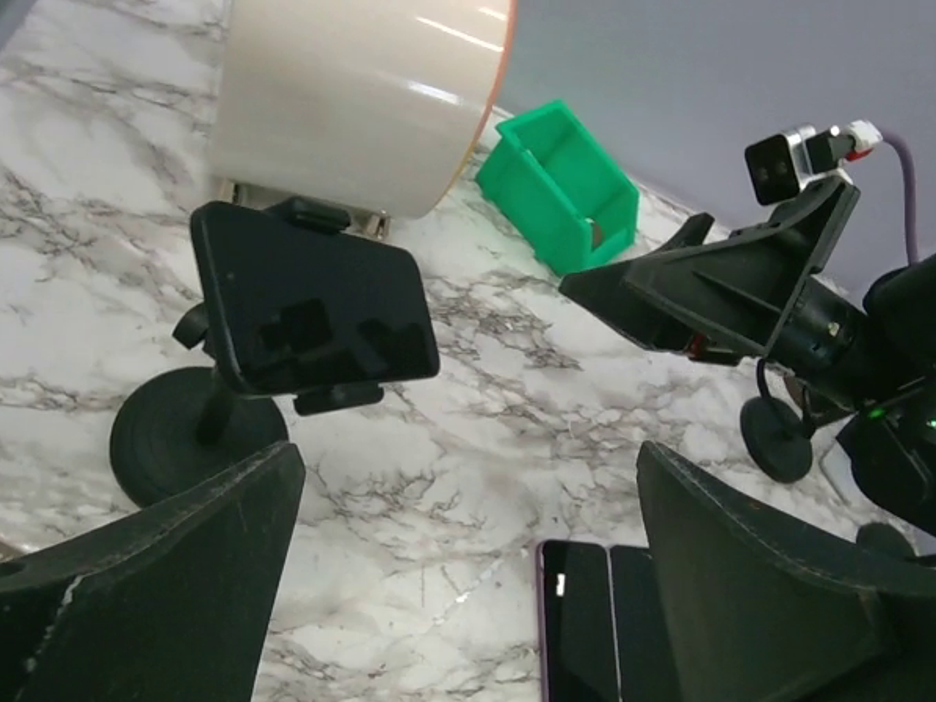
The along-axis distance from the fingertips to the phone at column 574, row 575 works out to one hundred twenty-seven millimetres.
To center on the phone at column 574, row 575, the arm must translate right.
